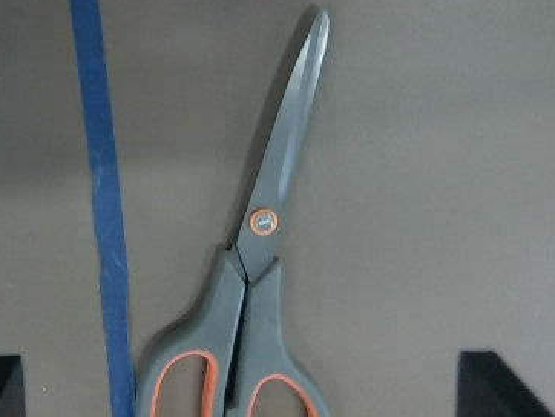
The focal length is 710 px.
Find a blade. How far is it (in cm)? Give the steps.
Pixel: (259, 236)
Opposite edges: (248, 275), (324, 10)
Size in the image = √((324 - 248)² + (275 - 10)²) = 276 px
Physical size ≈ 10.4 cm
Depth = focal length · physical size / size in the image = 710 · 10.4 / 276 = 26.8 cm
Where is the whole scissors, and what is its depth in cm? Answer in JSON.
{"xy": [232, 331], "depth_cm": 27.1}
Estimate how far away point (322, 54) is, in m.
0.26
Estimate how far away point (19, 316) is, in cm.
27.0
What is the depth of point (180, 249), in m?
0.27
